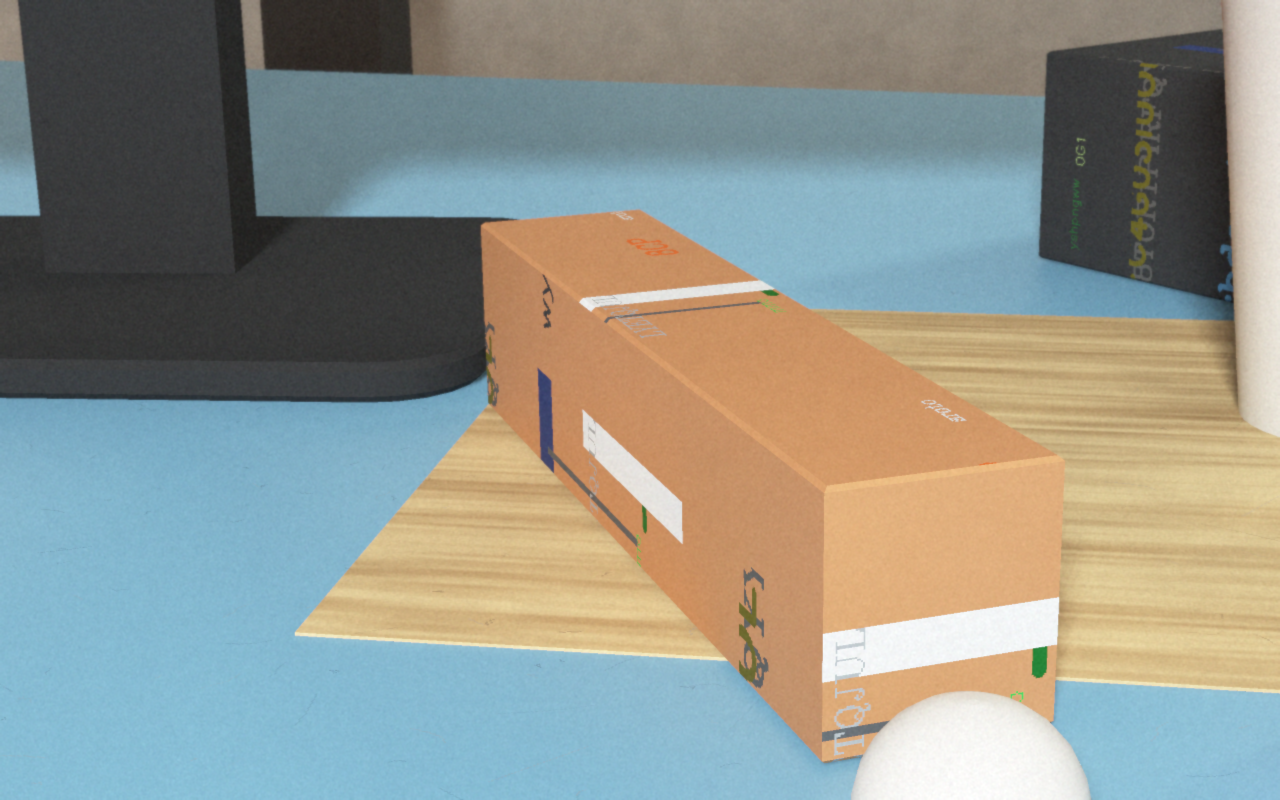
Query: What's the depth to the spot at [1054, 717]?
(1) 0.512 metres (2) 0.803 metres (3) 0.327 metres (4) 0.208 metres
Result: (3) 0.327 metres
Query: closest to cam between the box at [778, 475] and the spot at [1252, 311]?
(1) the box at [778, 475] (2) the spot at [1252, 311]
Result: (1) the box at [778, 475]
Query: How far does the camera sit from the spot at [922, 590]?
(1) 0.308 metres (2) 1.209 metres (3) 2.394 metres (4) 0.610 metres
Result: (1) 0.308 metres
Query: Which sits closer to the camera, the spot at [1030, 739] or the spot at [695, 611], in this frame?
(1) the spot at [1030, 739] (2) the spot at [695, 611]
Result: (1) the spot at [1030, 739]
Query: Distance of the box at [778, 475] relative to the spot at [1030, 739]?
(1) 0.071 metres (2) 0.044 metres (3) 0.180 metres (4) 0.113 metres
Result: (1) 0.071 metres
